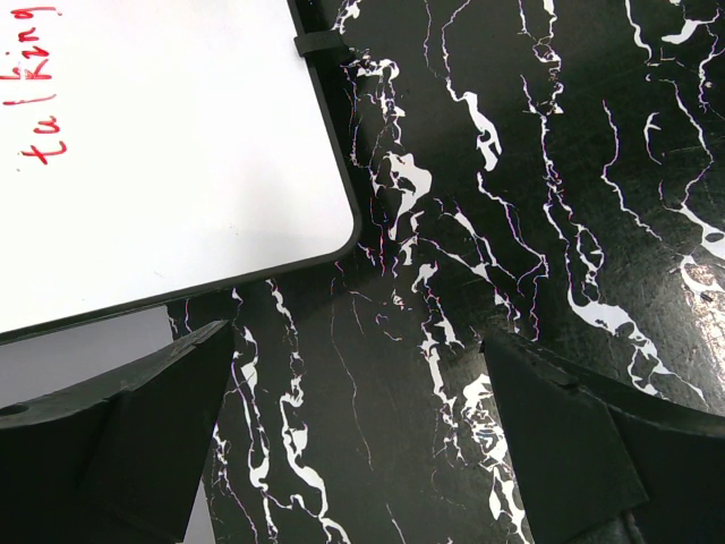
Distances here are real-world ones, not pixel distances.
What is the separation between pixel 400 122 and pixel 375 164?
0.104 ft

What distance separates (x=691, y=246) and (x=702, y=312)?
33 millimetres

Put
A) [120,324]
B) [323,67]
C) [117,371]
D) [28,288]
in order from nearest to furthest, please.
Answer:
[117,371] → [28,288] → [323,67] → [120,324]

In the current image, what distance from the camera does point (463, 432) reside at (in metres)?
0.268

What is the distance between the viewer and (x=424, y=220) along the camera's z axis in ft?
0.928

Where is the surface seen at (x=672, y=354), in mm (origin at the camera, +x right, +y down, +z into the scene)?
(158, 40, 224)

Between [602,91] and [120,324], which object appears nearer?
[602,91]

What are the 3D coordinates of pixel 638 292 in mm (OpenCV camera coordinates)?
(145, 9, 231)

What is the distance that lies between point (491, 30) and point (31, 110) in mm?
275

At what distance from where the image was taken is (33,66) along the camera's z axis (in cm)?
25.7

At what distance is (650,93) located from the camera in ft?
0.759

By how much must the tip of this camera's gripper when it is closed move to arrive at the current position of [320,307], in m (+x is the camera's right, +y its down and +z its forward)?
(-0.029, 0.003, 0.165)

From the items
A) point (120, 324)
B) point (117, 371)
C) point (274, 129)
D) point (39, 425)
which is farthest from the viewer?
point (120, 324)

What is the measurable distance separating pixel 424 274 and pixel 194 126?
16.8 cm

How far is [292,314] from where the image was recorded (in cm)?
32.4

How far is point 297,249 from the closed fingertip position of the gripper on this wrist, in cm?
12.1

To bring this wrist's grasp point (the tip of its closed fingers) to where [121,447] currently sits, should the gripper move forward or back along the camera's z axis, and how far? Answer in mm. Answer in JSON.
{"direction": "back", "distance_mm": 67}

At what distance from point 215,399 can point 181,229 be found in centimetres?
14.4

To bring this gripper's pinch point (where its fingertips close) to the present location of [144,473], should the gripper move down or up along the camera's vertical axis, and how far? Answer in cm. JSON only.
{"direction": "down", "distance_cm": 2.2}

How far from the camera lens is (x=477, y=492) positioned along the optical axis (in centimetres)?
26.4

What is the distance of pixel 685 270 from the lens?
223 millimetres

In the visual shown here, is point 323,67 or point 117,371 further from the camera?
point 323,67

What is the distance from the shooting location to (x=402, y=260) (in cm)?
28.8

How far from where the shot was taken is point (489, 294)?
10.40 inches

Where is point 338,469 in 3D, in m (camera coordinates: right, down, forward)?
(-0.018, 0.134, 0.304)

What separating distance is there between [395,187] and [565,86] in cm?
11.4
